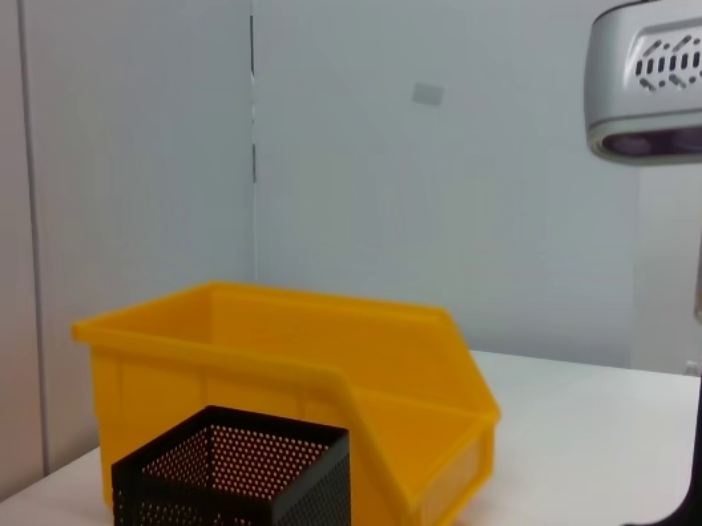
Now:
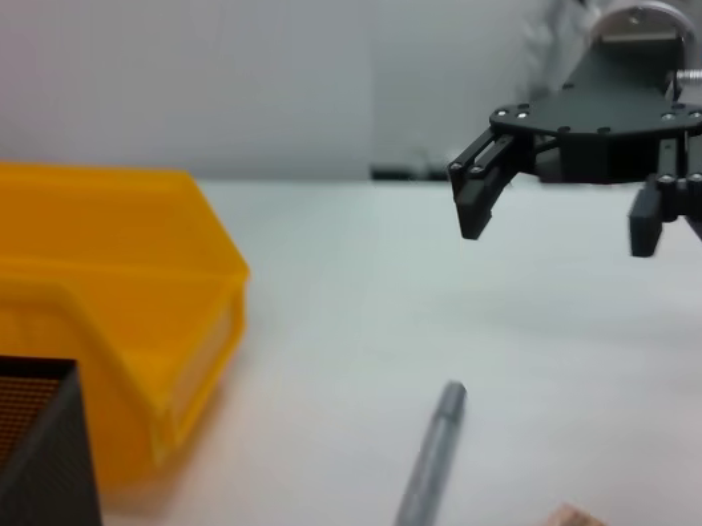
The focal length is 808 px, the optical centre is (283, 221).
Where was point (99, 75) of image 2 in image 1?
[367, 243]
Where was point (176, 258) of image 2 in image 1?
[430, 389]
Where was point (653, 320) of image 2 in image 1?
out of view
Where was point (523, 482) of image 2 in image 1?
out of view
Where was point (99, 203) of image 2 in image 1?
[365, 331]
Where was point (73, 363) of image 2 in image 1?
[343, 431]
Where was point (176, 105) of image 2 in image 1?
[434, 275]
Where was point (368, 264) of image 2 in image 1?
[627, 441]
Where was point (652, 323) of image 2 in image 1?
out of view
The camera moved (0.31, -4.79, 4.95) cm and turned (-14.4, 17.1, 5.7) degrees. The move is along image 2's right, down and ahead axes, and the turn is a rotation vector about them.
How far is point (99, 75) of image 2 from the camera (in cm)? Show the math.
Match in image 1: (367, 243)
Lens distortion: small
With the camera's turn undone = (367, 243) rotated by (14.4, -17.1, -5.7) degrees = (113, 38)
Parallax in y = 38 - 75 = -37 px
Pixels from centre = 38 - 221 = -183 px
Depth = (focal length * move down - pixels from centre * move ahead) / parallax = (808 * (-4.79) - (-183) * 4.95) / (-37) = (-3870.32 - (-905.85)) / (-37) = -2964.47 / (-37) = 80.1 cm
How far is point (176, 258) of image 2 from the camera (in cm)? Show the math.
Match in image 1: (430, 389)
Lens distortion: small
With the camera's turn undone = (430, 389) rotated by (14.4, -17.1, -5.7) degrees = (191, 179)
Parallax in y = 179 - 258 = -79 px
Pixels from centre = 179 - 221 = -42 px
Depth = (focal length * move down - pixels from centre * move ahead) / parallax = (808 * (-4.79) - (-42) * 4.95) / (-79) = (-3870.32 - (-207.9)) / (-79) = -3662.42 / (-79) = 46.4 cm
